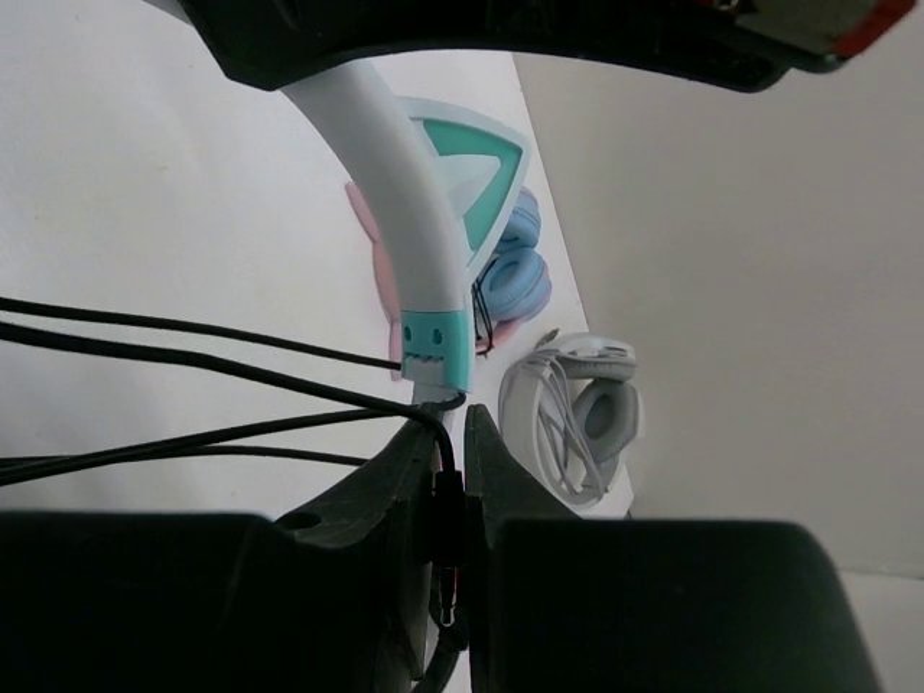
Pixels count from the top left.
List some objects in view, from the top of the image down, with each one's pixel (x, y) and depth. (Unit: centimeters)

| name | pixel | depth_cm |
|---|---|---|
| pink and blue headphones | [514, 286] | 55.0 |
| white headphones | [571, 413] | 71.0 |

